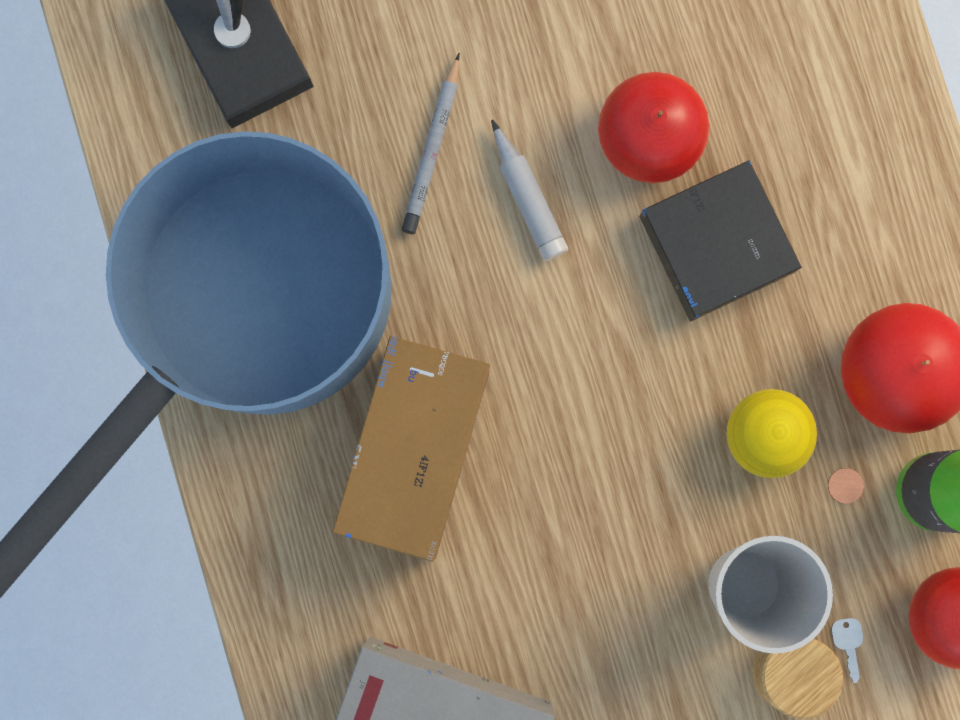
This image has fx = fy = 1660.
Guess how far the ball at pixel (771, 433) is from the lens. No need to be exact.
approximately 103 centimeters
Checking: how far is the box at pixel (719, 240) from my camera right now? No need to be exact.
approximately 107 centimeters
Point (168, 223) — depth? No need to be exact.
approximately 109 centimeters
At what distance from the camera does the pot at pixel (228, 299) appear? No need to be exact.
approximately 109 centimeters
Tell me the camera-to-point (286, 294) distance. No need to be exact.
approximately 109 centimeters
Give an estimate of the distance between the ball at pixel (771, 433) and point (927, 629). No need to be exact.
approximately 16 centimeters
